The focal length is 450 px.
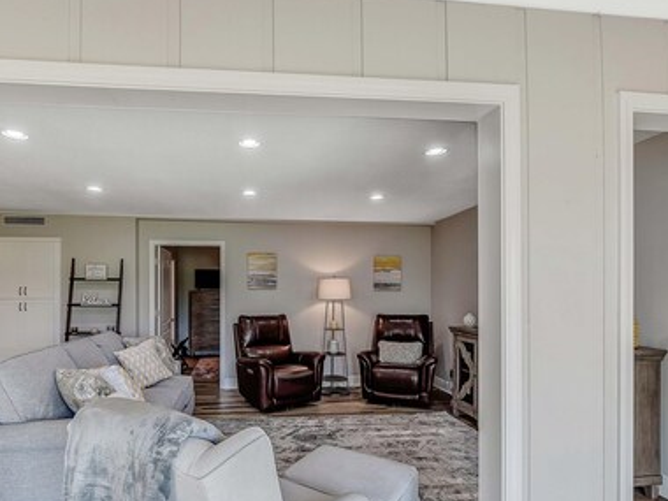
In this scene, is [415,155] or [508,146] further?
[415,155]

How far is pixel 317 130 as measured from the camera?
2.94 metres

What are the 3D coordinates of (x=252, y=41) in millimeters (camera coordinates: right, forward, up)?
(-277, 1524, 672)

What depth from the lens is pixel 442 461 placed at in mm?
3440

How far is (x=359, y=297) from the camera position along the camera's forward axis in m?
6.50

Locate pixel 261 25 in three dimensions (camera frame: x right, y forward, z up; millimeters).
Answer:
(-250, 1536, 725)

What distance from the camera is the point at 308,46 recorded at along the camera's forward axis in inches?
61.5

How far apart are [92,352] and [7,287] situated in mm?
2891

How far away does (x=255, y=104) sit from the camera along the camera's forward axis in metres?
1.59

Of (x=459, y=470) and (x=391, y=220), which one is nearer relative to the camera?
(x=459, y=470)

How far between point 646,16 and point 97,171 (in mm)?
3654

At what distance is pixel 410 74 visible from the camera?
163cm

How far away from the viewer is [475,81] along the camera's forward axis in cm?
167

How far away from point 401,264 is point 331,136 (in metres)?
3.84

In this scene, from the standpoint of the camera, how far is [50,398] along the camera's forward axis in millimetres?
2466

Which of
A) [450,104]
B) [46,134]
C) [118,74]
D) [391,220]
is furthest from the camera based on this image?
[391,220]

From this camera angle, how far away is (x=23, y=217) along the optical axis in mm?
5539

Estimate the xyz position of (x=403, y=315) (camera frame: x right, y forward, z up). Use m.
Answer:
(0.90, 6.13, -0.91)

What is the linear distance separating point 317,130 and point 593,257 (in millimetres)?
1791

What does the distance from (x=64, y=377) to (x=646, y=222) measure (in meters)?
3.90

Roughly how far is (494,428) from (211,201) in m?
3.97

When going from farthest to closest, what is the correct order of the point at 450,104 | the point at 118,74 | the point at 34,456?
the point at 34,456 → the point at 450,104 → the point at 118,74

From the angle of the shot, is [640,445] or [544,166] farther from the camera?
[640,445]
